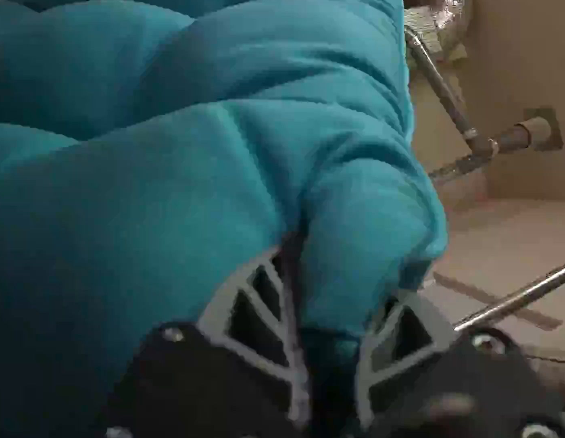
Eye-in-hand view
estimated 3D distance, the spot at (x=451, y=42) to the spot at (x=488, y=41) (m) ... 0.3
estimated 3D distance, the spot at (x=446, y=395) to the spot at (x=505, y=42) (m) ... 2.9
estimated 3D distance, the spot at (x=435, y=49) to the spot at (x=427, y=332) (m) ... 2.6
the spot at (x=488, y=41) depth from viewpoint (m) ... 2.4
